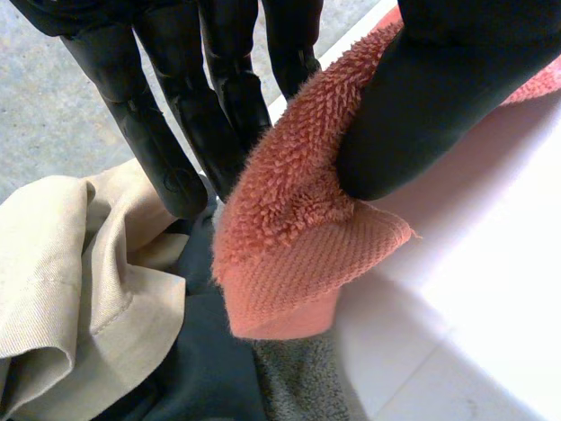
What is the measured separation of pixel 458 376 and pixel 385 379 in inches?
1.31

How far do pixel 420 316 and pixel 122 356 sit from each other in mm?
146

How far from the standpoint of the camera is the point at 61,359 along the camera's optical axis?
0.139 m

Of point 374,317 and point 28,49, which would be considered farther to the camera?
point 28,49

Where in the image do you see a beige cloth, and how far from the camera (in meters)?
(72, 281), 0.154 meters

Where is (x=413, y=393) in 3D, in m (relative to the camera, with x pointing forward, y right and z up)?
(0.161, 0.061, -0.084)

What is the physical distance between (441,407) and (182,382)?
0.119 metres

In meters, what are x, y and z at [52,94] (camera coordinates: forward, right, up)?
(0.526, -0.343, 0.174)

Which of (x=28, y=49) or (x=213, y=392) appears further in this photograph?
(x=28, y=49)

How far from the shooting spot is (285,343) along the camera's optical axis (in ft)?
0.650

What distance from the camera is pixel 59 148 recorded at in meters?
0.555

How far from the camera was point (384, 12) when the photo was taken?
2.176 feet

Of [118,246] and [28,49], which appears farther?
[28,49]

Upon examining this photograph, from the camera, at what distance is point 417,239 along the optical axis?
215 mm

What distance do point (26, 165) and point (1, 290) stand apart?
19.62 inches

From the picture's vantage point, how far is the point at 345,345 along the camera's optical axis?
192 millimetres

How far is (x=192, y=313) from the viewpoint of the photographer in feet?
0.610

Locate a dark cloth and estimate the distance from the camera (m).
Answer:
(207, 371), 0.167 m

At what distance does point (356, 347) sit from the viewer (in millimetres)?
189
